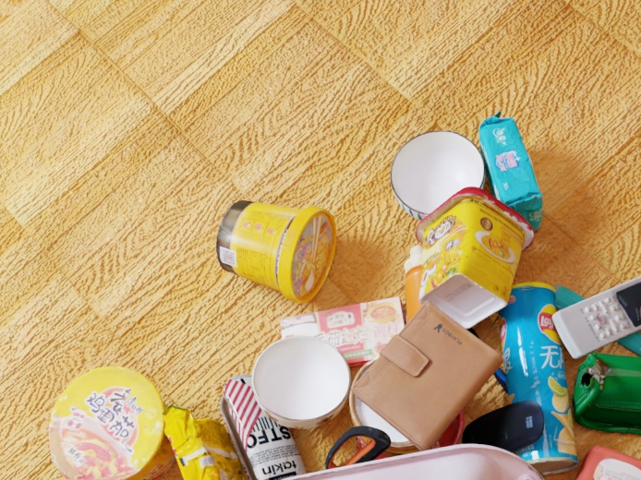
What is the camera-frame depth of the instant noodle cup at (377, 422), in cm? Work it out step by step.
Edge pixels: (350, 413), (464, 413)
Physical span across the view: about 13.0 cm
Apparent span = 464 - 350 = 114 px
Focal length: about 850 px
Depth = focal length * physical span / apparent span = 850 * 13.0 / 114 = 96.9 cm
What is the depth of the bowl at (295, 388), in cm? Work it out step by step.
Edge pixels: (251, 378), (351, 378)
Physical span across the view: about 11.6 cm
Apparent span = 351 - 251 = 100 px
Depth = focal length * physical span / apparent span = 850 * 11.6 / 100 = 98.6 cm
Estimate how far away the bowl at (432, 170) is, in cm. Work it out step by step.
Edge pixels: (393, 192), (477, 147)
Physical span across the view: about 12.0 cm
Apparent span = sqrt((477 - 393)^2 + (192 - 147)^2) = 95 px
Depth = focal length * physical span / apparent span = 850 * 12.0 / 95 = 107.4 cm
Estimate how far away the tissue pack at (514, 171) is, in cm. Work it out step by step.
Edge pixels: (495, 114), (534, 230)
Physical span across the view: about 15.0 cm
Apparent span = sqrt((534 - 495)^2 + (230 - 114)^2) = 122 px
Depth = focal length * physical span / apparent span = 850 * 15.0 / 122 = 104.5 cm
